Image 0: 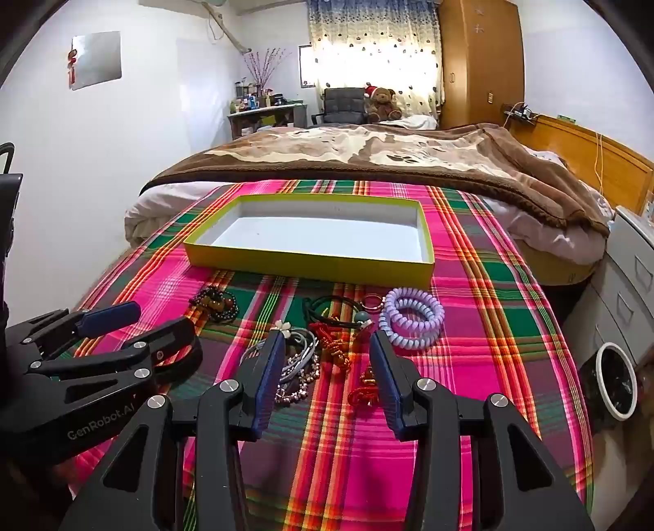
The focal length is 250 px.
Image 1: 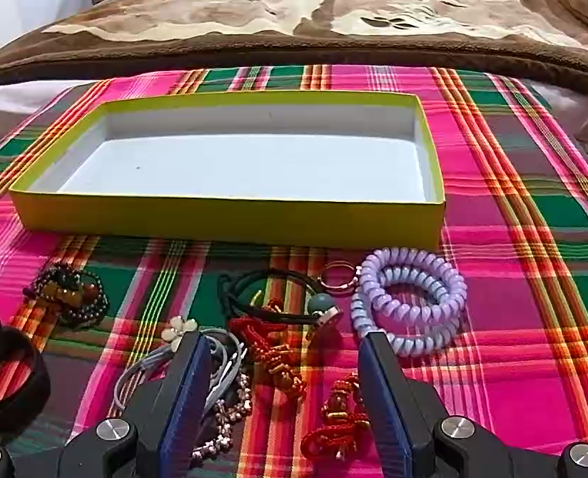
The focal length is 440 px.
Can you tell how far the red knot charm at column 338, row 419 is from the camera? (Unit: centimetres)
14.9

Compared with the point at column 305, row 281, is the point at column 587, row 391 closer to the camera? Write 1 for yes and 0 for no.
1

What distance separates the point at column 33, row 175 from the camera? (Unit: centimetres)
28.1

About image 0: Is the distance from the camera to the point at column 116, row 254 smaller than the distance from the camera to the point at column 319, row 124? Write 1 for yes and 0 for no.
1

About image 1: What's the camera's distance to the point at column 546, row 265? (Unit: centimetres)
22.3

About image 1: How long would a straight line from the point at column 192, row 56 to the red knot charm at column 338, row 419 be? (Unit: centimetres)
59.9

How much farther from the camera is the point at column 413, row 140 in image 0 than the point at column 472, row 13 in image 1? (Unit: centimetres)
23.4

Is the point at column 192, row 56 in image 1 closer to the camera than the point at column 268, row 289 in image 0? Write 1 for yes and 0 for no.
0

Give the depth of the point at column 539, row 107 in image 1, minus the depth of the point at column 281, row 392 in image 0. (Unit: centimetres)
21.5

